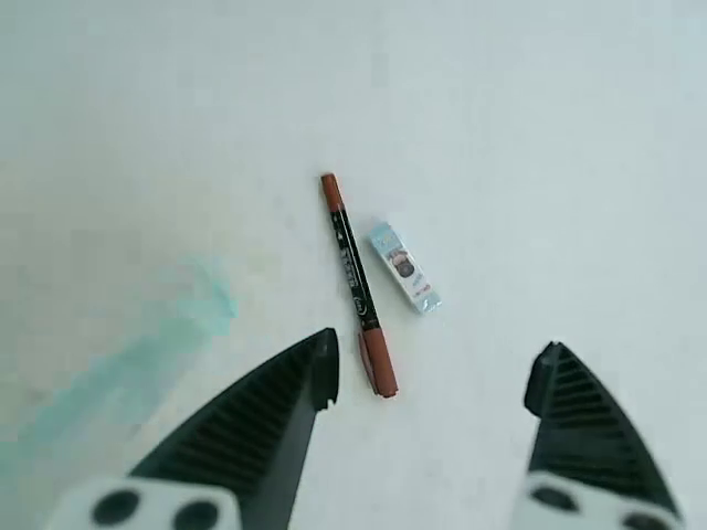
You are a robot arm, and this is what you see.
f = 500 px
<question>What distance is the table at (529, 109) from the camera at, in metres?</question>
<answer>The depth is 0.306 metres.</answer>
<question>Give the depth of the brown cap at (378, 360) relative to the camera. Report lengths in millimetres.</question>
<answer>It's about 280 millimetres away.</answer>
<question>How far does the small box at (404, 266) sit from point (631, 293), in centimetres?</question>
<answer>Approximately 13.7 centimetres.</answer>
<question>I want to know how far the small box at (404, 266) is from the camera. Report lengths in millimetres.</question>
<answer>Its depth is about 291 millimetres.</answer>
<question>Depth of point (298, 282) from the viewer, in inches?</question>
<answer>Approximately 11.4 inches.</answer>
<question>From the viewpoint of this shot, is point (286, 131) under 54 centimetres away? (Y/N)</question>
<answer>Y</answer>
